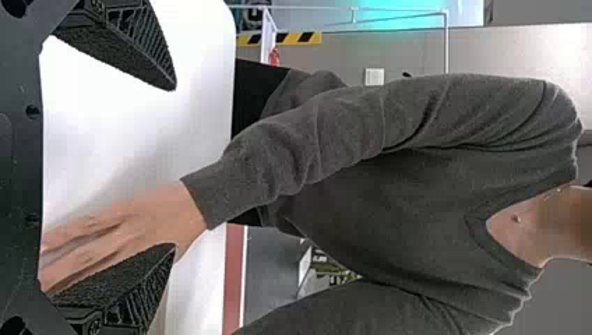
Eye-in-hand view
[request] Quick one: depth of the spot at pixel [292, 285]?
[reply] Approximately 5.64 m
[request] Quick one: depth of the spot at pixel [55, 83]?
[reply] Approximately 0.23 m
[request] Quick one: depth of the spot at pixel [256, 32]?
[reply] Approximately 2.24 m
[request] Quick one: depth of the spot at pixel [270, 23]?
[reply] Approximately 1.95 m
